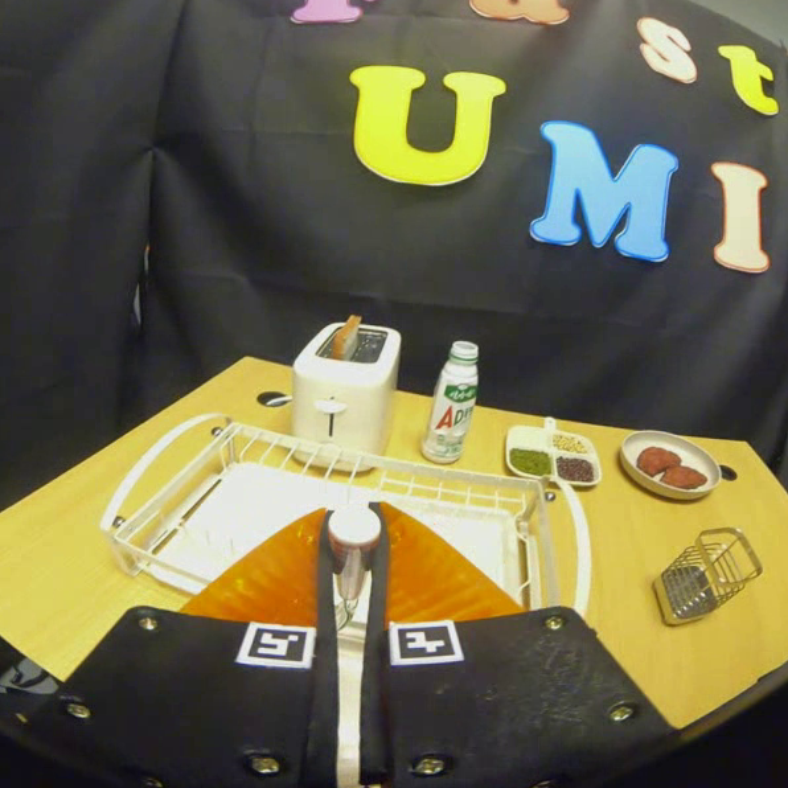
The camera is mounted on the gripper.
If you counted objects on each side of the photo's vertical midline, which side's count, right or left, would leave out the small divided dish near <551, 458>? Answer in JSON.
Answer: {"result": "left"}
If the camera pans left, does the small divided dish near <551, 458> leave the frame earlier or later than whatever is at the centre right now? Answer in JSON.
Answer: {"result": "earlier"}
